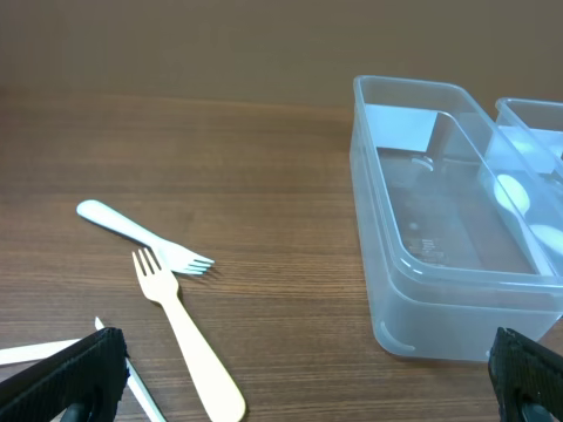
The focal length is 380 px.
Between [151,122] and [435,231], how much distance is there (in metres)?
0.392

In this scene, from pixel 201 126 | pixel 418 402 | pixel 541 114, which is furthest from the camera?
pixel 201 126

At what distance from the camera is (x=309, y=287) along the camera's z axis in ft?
1.031

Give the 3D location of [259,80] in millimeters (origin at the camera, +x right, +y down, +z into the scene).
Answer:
(-32, -197, 579)

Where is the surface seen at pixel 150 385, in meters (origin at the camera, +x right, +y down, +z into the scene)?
(-0.083, 0.111, 0.248)

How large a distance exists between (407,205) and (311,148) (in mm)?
152

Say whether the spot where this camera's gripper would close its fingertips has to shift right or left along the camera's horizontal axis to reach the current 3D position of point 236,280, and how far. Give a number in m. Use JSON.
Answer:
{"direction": "left", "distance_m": 0.043}

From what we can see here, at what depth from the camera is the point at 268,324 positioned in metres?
0.286

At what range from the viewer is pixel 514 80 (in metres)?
0.567

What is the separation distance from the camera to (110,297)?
0.302m

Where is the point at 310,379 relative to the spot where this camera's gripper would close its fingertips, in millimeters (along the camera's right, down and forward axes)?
(13, 78, 158)

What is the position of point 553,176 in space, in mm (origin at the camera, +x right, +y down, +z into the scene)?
(238, -30, 315)

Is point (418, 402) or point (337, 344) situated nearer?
point (418, 402)

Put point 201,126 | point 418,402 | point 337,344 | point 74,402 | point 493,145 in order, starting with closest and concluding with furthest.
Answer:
point 74,402
point 418,402
point 337,344
point 493,145
point 201,126

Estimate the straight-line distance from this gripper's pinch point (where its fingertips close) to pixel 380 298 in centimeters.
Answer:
17.6

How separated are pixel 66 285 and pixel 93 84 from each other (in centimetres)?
39.2

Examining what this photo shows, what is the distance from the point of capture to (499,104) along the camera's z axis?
403 mm

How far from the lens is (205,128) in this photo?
523 mm

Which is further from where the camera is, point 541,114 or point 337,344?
point 541,114

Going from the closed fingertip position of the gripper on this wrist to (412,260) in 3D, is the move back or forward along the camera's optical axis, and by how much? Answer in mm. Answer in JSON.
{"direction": "forward", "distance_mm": 112}

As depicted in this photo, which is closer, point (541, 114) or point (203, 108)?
point (541, 114)

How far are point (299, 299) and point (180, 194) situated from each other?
18.1cm

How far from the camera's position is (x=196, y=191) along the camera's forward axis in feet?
1.352

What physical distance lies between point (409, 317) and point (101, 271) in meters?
0.244

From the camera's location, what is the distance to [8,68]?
0.578 m

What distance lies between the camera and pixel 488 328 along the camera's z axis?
233 mm

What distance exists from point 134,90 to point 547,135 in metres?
0.571
